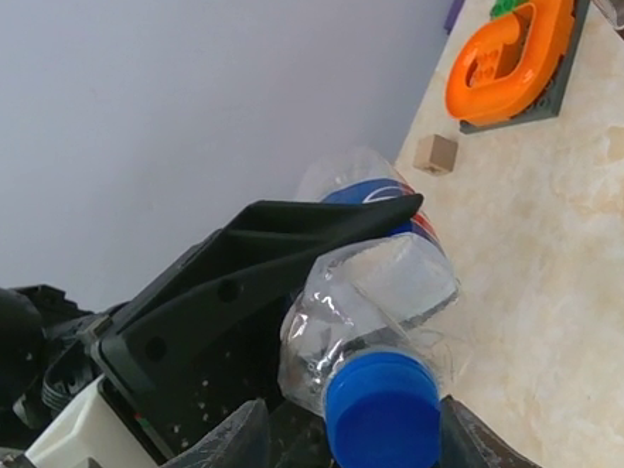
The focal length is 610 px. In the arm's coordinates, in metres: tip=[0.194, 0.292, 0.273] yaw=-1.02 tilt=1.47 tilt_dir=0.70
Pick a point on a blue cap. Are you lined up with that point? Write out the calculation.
Blue cap: pixel (381, 393)
Going straight down, the gripper lands at: (354, 408)
Gap right in the picture ≈ 0.007 m
Gap up in the picture ≈ 0.002 m
Picture right, in the arm's axes = (cos(yaw), sin(yaw)) = (cos(-1.02), sin(-1.02)) = (0.523, -0.852)
Picture up, in the arm's axes = (-sin(yaw), cos(yaw)) = (0.852, 0.523)
Move = gap right × picture right + gap up × picture up = 0.007 × (0.523, -0.852) + 0.002 × (0.852, 0.523) = (0.005, -0.005) m
New position = tip + move = (0.194, 0.292) + (0.005, -0.005) = (0.199, 0.287) m
Distance to move = √(0.005² + (-0.005)²) = 0.007 m
Lined up (within 0.02 m)? 0.007 < 0.02, so yes
